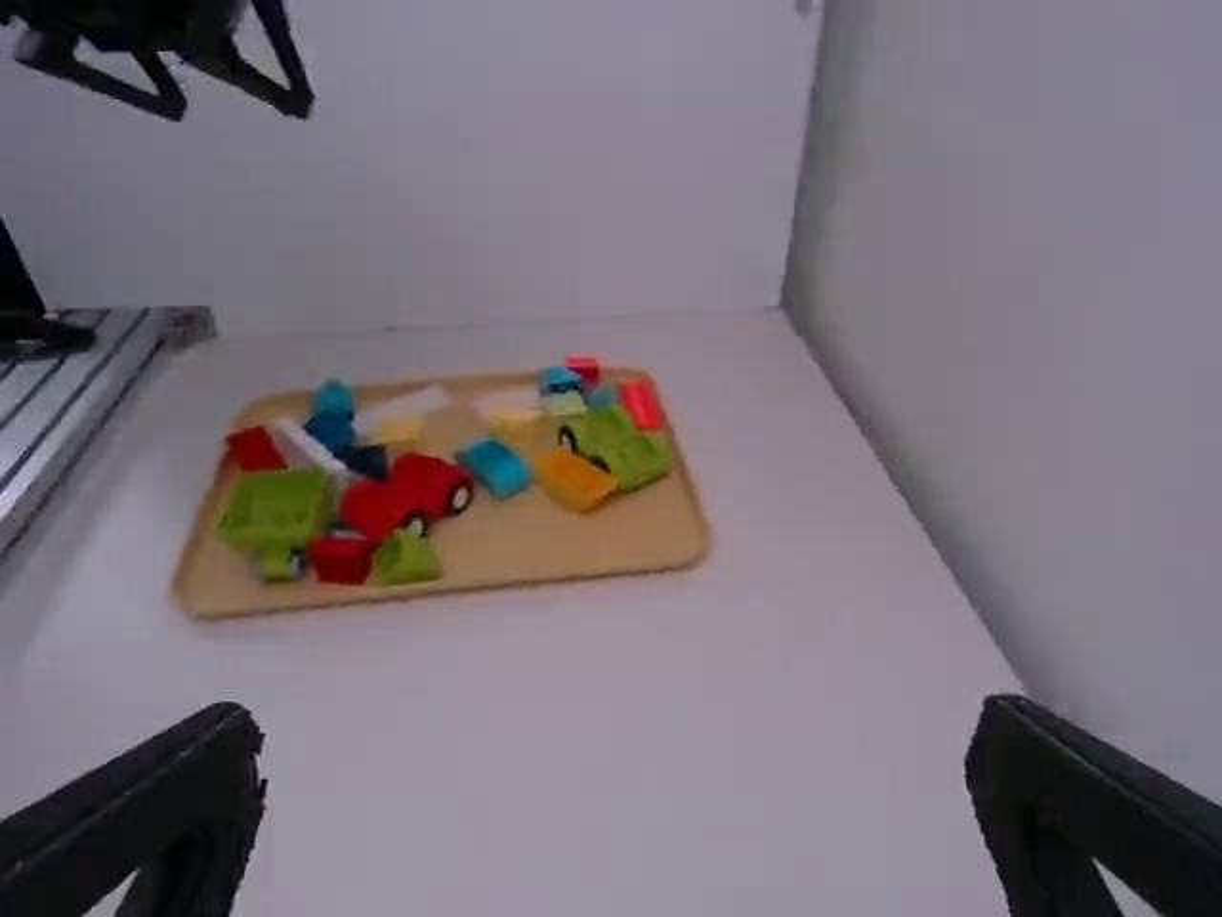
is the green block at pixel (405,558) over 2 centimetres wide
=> Yep.
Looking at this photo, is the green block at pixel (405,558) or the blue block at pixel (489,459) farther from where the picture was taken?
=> The blue block.
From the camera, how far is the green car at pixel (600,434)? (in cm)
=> 62.3 centimetres.
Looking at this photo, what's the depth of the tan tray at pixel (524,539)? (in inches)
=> 22.0 inches.
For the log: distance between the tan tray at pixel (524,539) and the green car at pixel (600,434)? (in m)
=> 0.117 metres.
